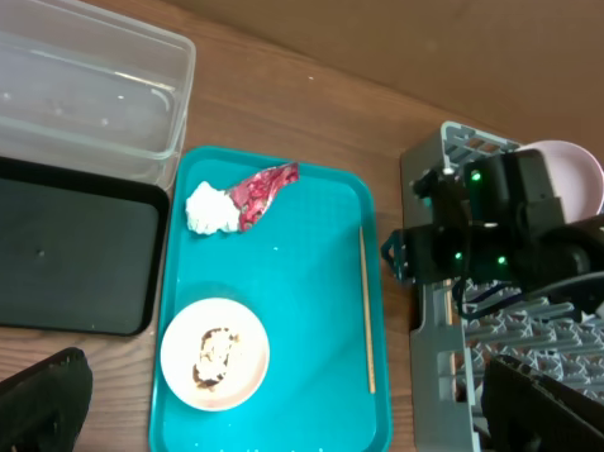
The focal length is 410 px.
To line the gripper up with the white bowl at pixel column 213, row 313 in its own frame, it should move 90 millimeters left and 237 millimeters down.
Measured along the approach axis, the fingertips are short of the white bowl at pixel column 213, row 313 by 323 millimeters.
